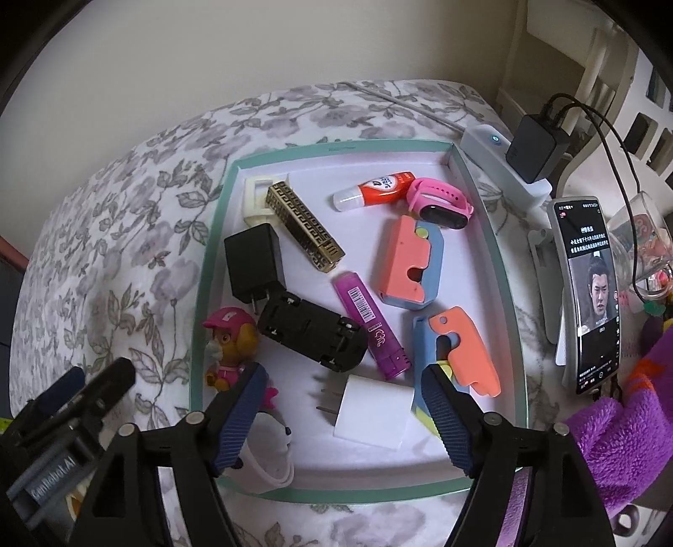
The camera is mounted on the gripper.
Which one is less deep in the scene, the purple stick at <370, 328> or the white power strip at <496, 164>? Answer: the purple stick
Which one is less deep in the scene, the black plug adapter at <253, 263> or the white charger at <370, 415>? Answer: the white charger
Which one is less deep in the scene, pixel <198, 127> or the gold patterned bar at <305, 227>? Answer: the gold patterned bar at <305, 227>
